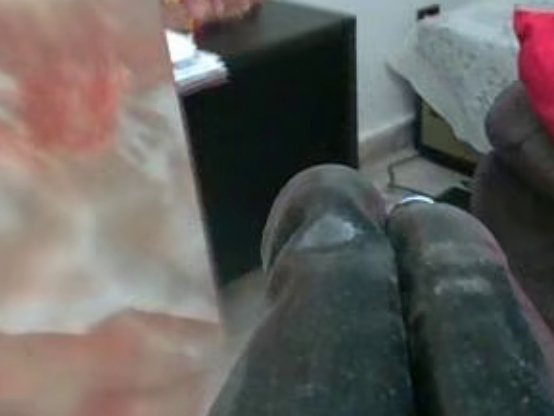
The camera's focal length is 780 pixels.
> Would you say pixel 181,390 sits under 0.7 m away from the camera?
a. No
b. Yes
b
> Depth estimate for pixel 171,184, please.
a. 0.281 m
b. 0.149 m
c. 0.079 m
d. 0.528 m
a
> What's the distance to pixel 441,346 from the camera position?
a. 0.044 m
b. 0.062 m
b
> Estimate the true distance between pixel 181,390 and pixel 43,365.
a. 0.064 m
b. 0.023 m
c. 0.038 m
a
> Estimate depth: pixel 156,342.
a. 0.935 m
b. 0.296 m
c. 0.526 m
b
> Estimate depth: pixel 43,365.
a. 0.265 m
b. 0.152 m
a
